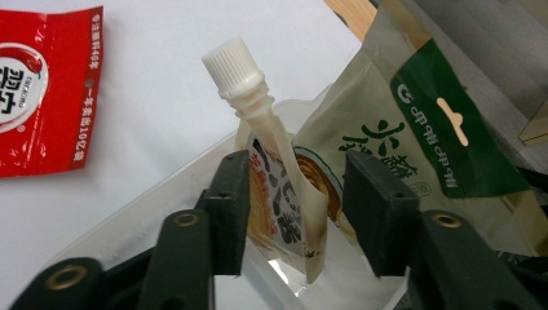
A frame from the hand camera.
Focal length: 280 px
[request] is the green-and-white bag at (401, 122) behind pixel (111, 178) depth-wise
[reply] no
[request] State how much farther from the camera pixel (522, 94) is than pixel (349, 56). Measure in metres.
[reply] 0.984 m
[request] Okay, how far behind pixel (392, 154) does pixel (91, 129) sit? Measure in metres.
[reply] 0.044 m
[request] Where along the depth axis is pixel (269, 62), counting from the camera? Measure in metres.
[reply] 0.299 m
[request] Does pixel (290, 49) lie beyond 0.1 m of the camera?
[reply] yes
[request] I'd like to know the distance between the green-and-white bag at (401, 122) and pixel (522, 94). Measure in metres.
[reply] 1.616 m
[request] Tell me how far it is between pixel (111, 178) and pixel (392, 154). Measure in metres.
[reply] 0.212 m
